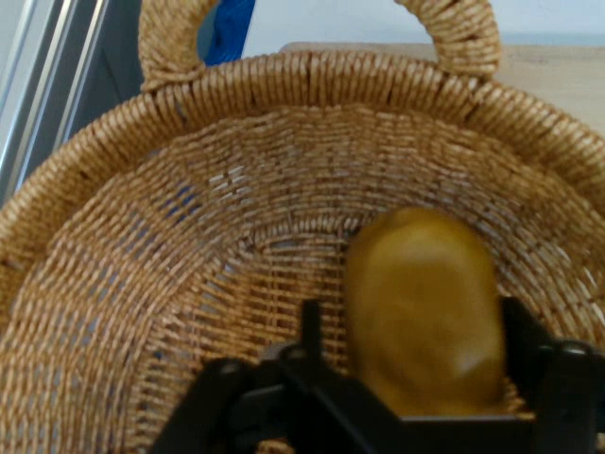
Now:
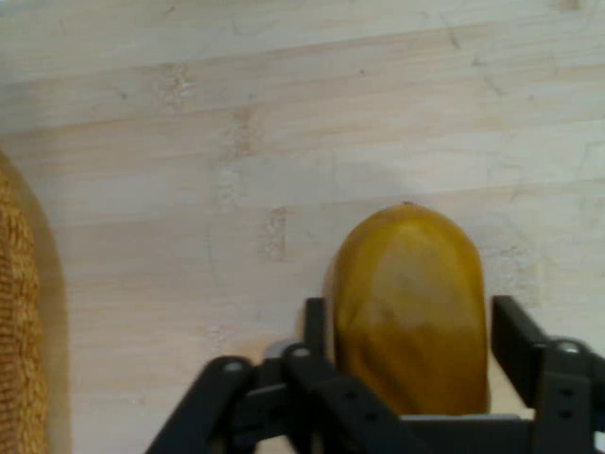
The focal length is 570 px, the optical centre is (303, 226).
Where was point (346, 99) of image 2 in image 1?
out of view
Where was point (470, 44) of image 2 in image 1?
out of view
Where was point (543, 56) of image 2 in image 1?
out of view
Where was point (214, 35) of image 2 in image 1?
out of view
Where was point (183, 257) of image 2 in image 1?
out of view
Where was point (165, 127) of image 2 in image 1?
out of view
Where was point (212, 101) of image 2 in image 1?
out of view
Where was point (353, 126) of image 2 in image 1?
out of view
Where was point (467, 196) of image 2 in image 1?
out of view
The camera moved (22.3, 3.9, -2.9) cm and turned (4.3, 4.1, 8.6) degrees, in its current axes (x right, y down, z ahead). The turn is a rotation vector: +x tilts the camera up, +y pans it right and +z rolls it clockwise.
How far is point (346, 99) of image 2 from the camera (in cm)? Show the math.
Match in image 1: out of view, so can't triangulate
Depth by eye ≈ 24.9 cm
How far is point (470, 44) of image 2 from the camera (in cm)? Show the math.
Match in image 1: out of view, so can't triangulate
Depth by eye ≈ 24.5 cm
